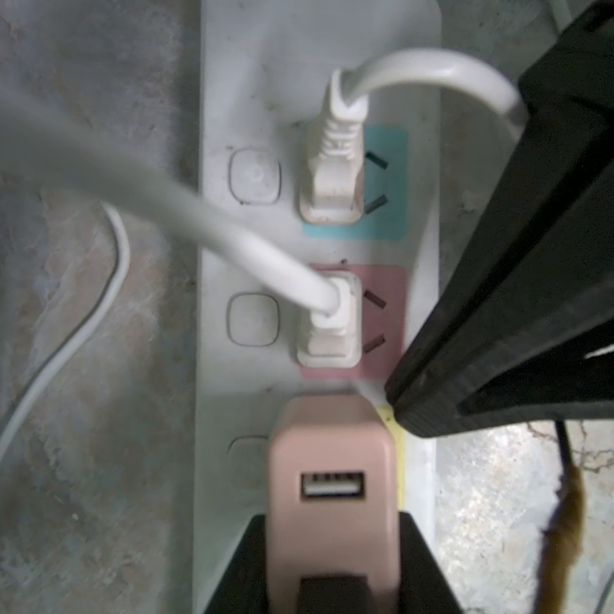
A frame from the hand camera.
From the white plug at pixel 332,177 to the power strip at pixel 274,45: what is the 3D move in camera-relative left/right, up/down and forward/back? (in centimetres) Count left and down and forward as positive. Answer in JSON.
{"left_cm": 1.8, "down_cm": -4.3, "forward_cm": 1.4}
Is the white plug at pixel 332,177 less than 3.6 centimeters in width? Answer in JSON.
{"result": true}
